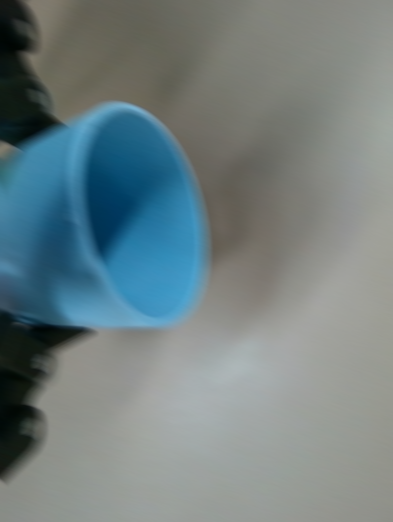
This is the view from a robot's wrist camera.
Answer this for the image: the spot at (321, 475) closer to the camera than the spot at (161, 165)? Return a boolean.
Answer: false
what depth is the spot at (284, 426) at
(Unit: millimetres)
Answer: roughly 189 millimeters
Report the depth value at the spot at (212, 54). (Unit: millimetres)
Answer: roughly 219 millimeters
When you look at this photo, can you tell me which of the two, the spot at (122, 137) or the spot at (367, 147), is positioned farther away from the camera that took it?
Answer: the spot at (367, 147)
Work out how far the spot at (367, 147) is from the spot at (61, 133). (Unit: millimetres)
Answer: roughly 178 millimeters
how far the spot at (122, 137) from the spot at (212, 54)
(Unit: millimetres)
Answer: roughly 138 millimeters
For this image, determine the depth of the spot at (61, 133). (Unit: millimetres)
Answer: roughly 96 millimeters
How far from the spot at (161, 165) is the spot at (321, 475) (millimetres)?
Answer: roughly 192 millimeters
